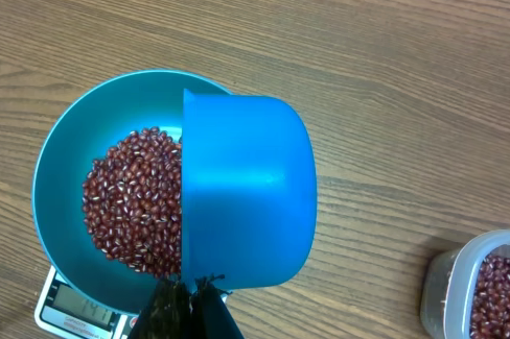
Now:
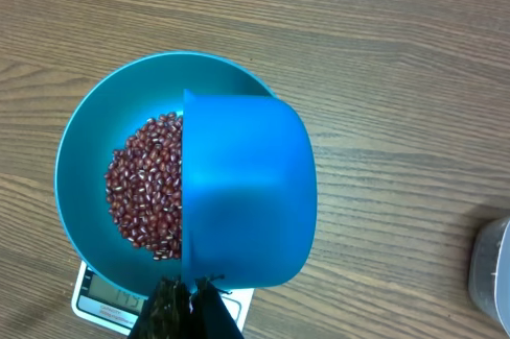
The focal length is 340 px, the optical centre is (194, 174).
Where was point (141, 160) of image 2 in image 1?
[121, 171]
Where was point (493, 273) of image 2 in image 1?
[443, 301]
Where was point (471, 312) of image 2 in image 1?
[422, 337]
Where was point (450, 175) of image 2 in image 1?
[409, 208]
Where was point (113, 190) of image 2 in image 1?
[90, 199]
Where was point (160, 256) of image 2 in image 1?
[133, 268]
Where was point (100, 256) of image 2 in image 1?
[73, 266]
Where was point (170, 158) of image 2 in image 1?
[151, 172]
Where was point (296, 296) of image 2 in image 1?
[262, 316]
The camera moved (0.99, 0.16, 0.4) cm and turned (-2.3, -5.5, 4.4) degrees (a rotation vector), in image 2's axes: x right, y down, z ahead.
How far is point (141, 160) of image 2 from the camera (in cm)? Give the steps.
Same point in image 1: (121, 171)
Lens distortion: small
Without the rotation = (121, 171) rotated by (2.3, 5.5, -4.4) degrees = (154, 162)
Shift in x = 154 − 141 = 13 px
Pixels from centre = 154 − 194 = -40 px
Depth = (focal length × move right − pixels from centre × move ahead) / shift = (340 × 0.99 − (-40) × 0.4) / 13 = (336.6 − (-16)) / 13 = 352.6 / 13 = 27.1 cm
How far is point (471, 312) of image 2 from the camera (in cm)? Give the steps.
Same point in image 1: (422, 337)
Lens distortion: small
Without the rotation = (422, 337) rotated by (2.3, 5.5, -4.4) degrees = (480, 312)
Shift in x = 480 − 471 = 9 px, too small to triangulate
Depth by eye ≈ 27.9 cm
